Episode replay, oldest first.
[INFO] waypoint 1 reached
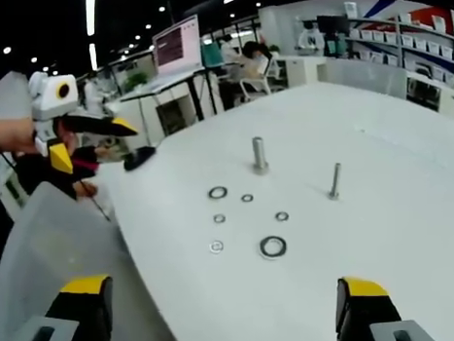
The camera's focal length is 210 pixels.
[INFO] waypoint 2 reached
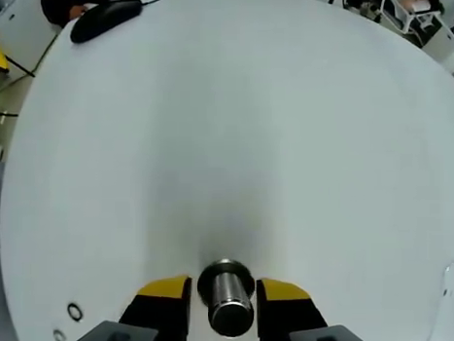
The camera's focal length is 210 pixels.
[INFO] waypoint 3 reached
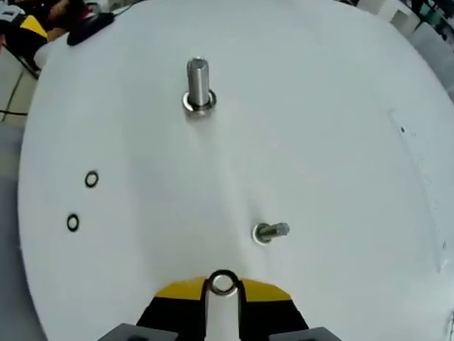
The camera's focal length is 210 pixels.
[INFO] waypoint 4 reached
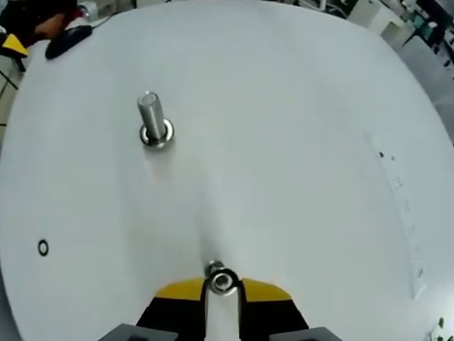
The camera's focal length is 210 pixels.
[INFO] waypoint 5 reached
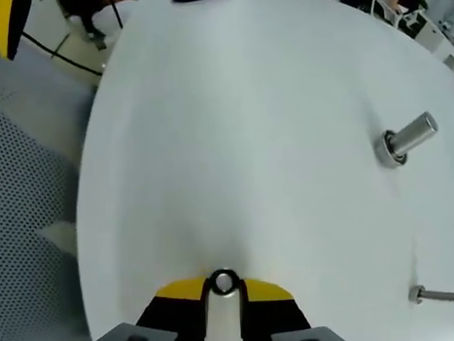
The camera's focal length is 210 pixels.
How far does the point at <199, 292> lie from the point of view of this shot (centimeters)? 8.1 centimetres.
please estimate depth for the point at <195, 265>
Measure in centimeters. 11.8 centimetres.
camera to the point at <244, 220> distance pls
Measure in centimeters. 13.0 centimetres.
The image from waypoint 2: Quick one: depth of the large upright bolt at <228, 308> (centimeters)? 6.8 centimetres.
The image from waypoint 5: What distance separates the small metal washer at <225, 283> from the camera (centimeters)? 11.4 centimetres.
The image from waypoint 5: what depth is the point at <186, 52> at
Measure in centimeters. 18.4 centimetres.
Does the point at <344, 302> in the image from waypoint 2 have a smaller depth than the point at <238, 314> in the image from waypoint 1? Yes.
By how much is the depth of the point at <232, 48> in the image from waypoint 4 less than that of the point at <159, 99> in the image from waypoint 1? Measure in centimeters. 174.7 centimetres.
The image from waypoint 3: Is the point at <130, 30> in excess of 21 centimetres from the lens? Yes.
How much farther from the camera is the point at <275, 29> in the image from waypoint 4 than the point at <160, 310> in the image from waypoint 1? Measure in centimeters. 16.3 centimetres.
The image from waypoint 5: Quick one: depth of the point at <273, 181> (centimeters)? 14.0 centimetres.
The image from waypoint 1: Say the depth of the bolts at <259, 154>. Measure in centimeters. 36.3 centimetres.
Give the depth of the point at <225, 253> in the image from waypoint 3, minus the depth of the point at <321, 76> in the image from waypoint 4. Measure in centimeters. -13.3 centimetres.
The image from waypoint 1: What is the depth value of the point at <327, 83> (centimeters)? 99.1 centimetres.
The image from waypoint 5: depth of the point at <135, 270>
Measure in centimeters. 11.4 centimetres.
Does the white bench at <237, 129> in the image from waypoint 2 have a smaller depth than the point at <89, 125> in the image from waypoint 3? Yes.
